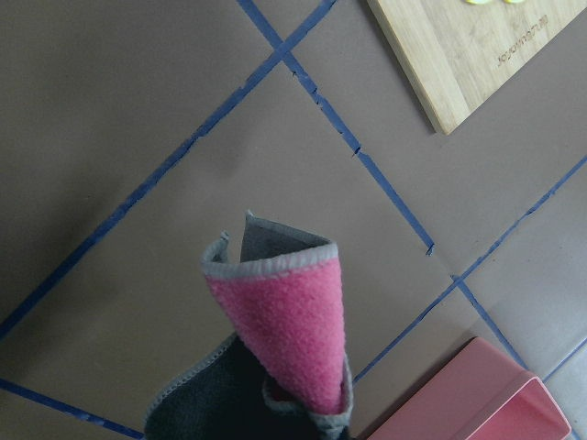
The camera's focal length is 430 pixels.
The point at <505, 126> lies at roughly 0.50 meters from the camera.
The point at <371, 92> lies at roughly 0.41 meters from the camera.
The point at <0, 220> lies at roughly 0.34 meters from the camera.
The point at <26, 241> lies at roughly 0.35 meters from the camera.
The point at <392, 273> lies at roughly 0.53 meters from the camera.
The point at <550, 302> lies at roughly 0.70 meters from the camera.
